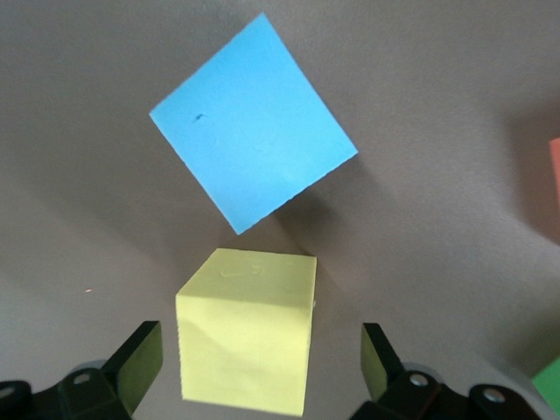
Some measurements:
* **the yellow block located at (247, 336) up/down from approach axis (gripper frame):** up 0.7 cm
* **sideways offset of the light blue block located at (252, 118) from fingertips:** left 0.1 cm
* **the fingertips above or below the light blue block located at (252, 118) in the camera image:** below
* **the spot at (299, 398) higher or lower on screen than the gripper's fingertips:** lower
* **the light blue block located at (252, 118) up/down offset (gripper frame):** up 10.1 cm
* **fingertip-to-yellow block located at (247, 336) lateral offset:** left 0.6 cm
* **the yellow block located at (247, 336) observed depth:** 15.5 cm
